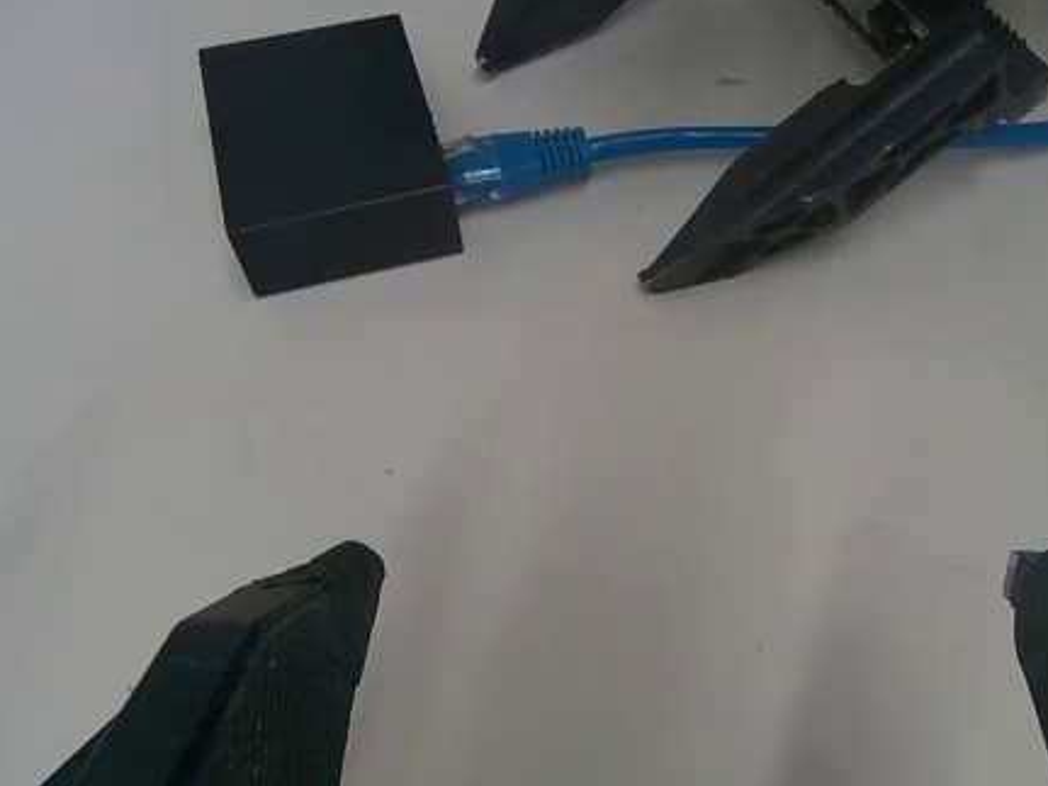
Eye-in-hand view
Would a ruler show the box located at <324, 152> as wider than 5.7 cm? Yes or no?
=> No
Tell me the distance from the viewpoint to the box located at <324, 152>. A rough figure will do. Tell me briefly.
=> The distance from the camera to the box located at <324, 152> is 19 cm.
